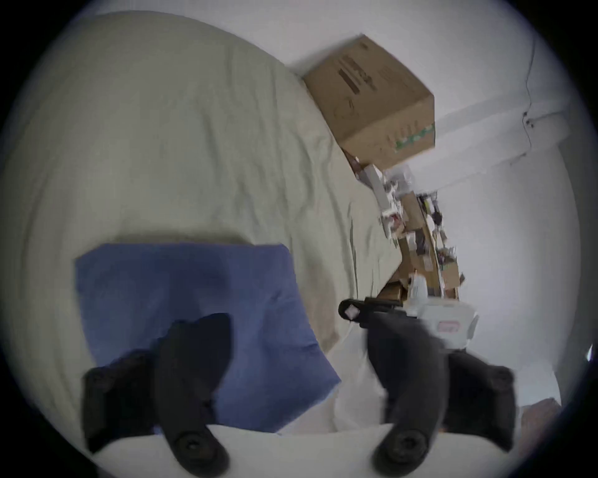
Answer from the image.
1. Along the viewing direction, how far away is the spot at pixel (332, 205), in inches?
Approximately 16.8 inches
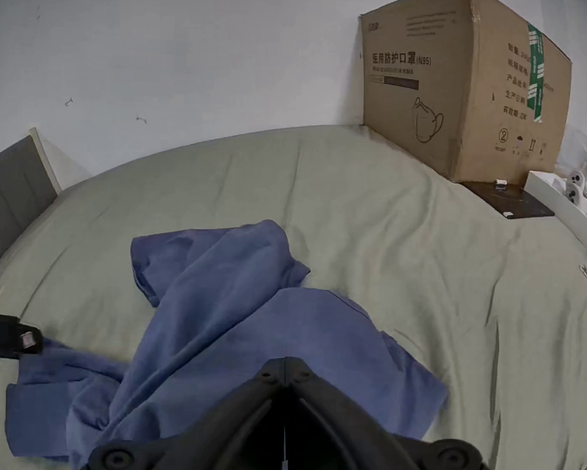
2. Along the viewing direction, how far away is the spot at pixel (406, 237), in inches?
Approximately 13.2 inches
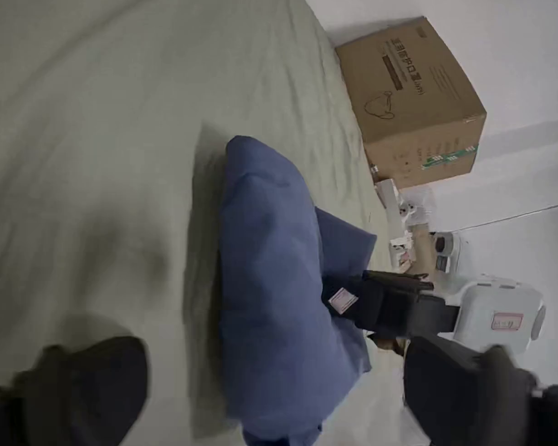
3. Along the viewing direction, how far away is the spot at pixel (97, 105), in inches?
Approximately 3.6 inches
